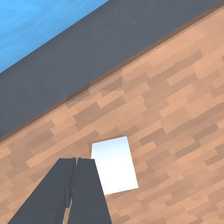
What's the spatial distance between the point at column 144, row 25 and the point at column 169, row 98? Report lengths in inches. Reply in plain English.
A string stretched from the point at column 144, row 25 to the point at column 169, row 98 would measure 32.0 in.

How much farther away does the point at column 57, row 5 sit than the cube @ column 114, row 165? Report lengths in inches. Reply in plain English.
The additional distance from the camera to the point at column 57, row 5, beyond the cube @ column 114, row 165, is 7.0 in.

Can you estimate how far the point at column 157, row 189 is from the cube @ column 114, row 165? Report lengths in inches. Reply in plain English.
As the crow flies, the cube @ column 114, row 165 to the point at column 157, row 189 is 3.2 in.

What is the true 3D distance from the point at column 84, row 45 to the point at column 22, row 60? Report lengths in inches. Reply in plain English.
As the crow flies, the point at column 84, row 45 to the point at column 22, row 60 is 10.8 in.

how far away is the point at column 157, row 189 from the camera in this shot
Report lengths in inches. Reply in plain English.
The distance between the camera and the point at column 157, row 189 comes out to 10.6 in.

Is it the point at column 169, row 98 or the point at column 22, row 60 that's closer to the camera? Reply in plain English.
Measured from the camera, the closer of the point at column 169, row 98 and the point at column 22, row 60 is the point at column 169, row 98.

The point at column 83, row 123 or the point at column 84, row 45, farther from camera? Reply in plain English.
Comparing the point at column 84, row 45 and the point at column 83, row 123, the more distant object is the point at column 84, row 45.

